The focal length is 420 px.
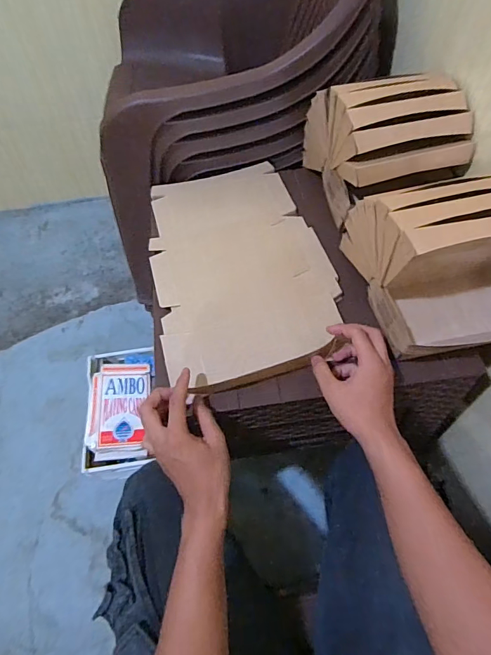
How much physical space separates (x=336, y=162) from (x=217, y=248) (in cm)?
23.4

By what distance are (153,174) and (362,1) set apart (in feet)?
1.486

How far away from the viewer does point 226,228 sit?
708mm

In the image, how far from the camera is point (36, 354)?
125.9 cm

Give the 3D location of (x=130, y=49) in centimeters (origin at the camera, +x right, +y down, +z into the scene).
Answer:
(-29.6, -72.1, 99.8)

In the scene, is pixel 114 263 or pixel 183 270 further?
pixel 114 263

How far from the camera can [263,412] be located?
591 millimetres

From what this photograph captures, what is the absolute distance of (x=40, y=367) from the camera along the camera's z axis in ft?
4.047

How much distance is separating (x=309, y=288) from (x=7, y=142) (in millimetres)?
1317

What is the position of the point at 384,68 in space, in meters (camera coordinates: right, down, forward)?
(0.271, -0.508, 0.776)

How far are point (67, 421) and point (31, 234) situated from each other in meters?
0.753

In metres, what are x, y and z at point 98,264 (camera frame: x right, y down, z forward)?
(-0.514, -0.225, 1.424)

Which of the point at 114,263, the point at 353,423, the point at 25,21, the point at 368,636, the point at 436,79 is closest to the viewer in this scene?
the point at 353,423

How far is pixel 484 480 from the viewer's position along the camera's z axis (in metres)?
0.731

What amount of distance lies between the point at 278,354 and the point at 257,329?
4.8cm

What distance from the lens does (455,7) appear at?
57.5 cm

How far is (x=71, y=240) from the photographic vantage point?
147.6 centimetres

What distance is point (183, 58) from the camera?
1.036 meters

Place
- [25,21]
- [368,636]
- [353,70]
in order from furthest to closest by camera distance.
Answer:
[25,21] > [353,70] > [368,636]

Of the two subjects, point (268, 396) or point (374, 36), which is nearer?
point (268, 396)

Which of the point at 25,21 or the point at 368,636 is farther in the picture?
the point at 25,21

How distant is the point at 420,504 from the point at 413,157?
45.7 centimetres

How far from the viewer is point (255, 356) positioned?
1.946ft
